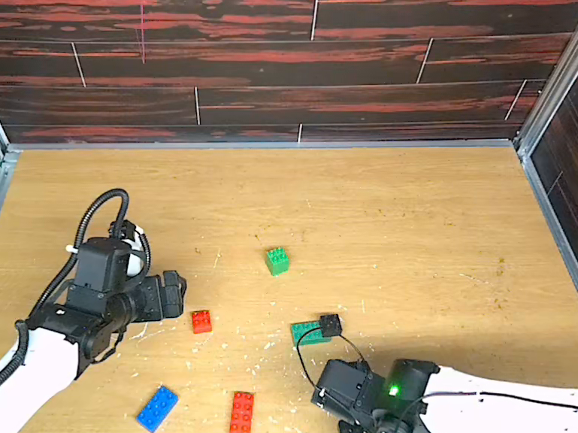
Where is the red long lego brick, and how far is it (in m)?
(241, 407), 0.856 m
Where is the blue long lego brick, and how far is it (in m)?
(160, 405), 0.848 m
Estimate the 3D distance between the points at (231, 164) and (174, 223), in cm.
19.7
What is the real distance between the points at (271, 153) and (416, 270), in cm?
39.6
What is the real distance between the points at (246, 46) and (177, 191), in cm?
32.4
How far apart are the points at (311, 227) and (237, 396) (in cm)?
36.9
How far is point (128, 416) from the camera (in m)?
0.86
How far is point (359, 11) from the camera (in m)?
0.98
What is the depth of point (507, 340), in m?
0.94
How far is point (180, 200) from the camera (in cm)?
113.5
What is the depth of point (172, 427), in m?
0.85
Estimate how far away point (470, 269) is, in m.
1.03
